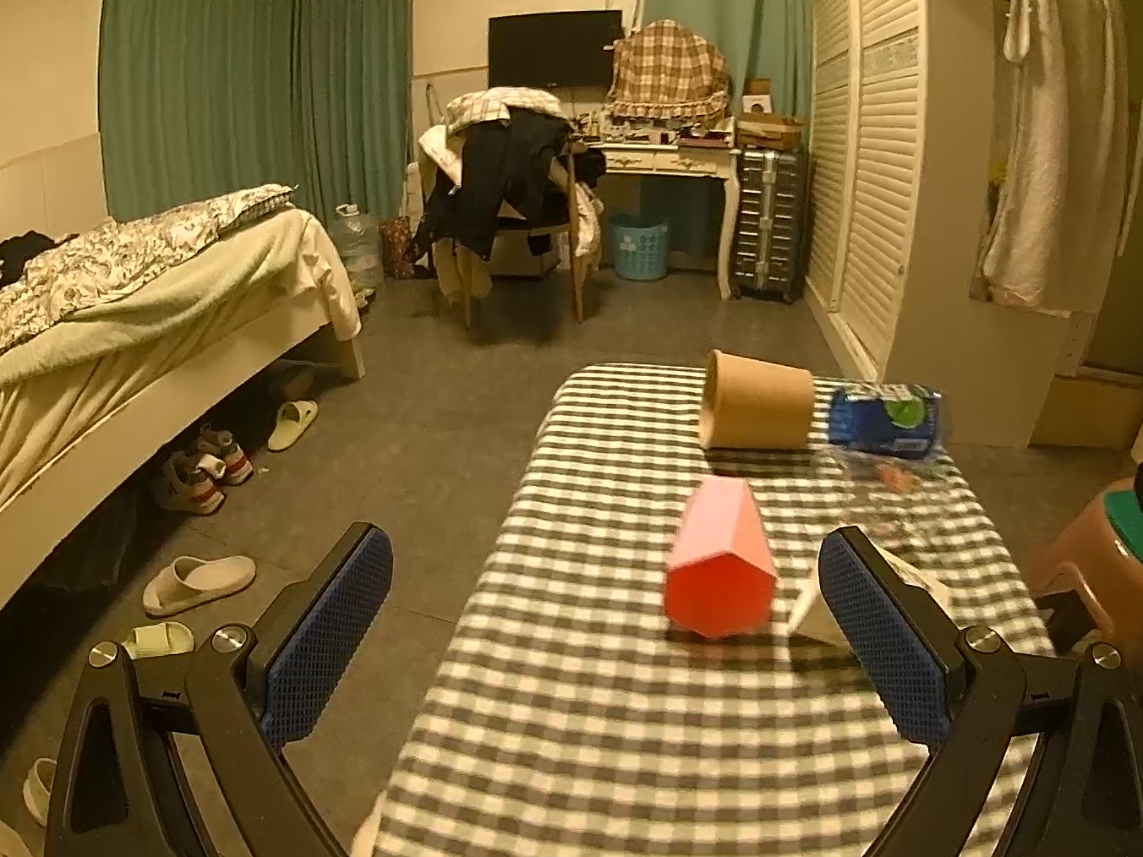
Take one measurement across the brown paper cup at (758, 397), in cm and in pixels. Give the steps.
Physical size: about 7.5 cm
Edge pixels: (751, 448), (764, 361)
Size in pixels = sqrt((764 - 751)^2 + (448 - 361)^2) = 88 px
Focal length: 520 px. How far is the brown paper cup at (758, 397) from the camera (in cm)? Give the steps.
Depth = focal length * physical size / size in pixels = 520 * 7.5 / 88 = 44.3 cm
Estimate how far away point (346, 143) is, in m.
2.880
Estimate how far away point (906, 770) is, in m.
0.177
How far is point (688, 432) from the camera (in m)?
0.480
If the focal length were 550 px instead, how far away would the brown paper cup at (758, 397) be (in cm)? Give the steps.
Depth = focal length * physical size / size in pixels = 550 * 7.5 / 88 = 46.9 cm
